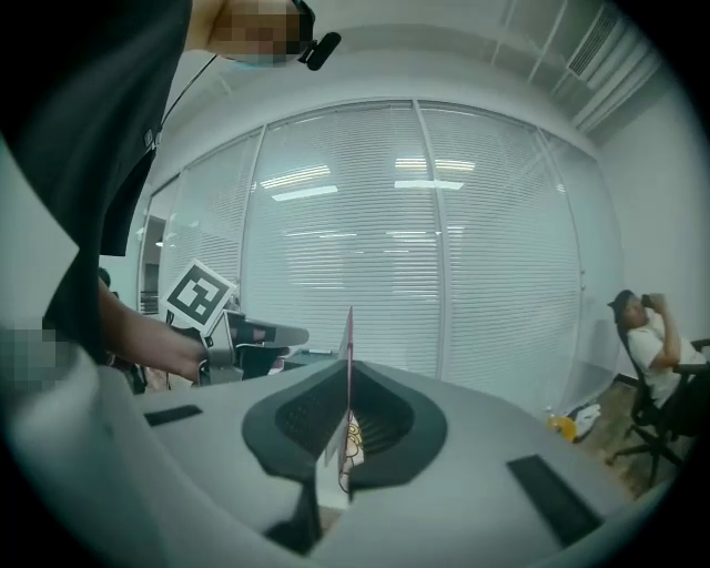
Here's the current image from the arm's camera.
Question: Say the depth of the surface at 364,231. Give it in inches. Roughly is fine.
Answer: From where the picture was taken, the surface at 364,231 is about 29 in away.

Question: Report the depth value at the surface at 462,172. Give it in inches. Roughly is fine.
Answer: The distance between the lens and the surface at 462,172 is 27 in.

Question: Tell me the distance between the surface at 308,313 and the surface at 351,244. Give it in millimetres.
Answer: The direct distance between the surface at 308,313 and the surface at 351,244 works out to 378 mm.

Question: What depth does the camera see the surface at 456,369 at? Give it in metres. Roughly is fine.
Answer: The z-distance from the camera to the surface at 456,369 is 0.65 m.

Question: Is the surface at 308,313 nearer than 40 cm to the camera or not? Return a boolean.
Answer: False

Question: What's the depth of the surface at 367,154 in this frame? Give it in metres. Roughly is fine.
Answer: The camera sees the surface at 367,154 at a depth of 0.77 m.

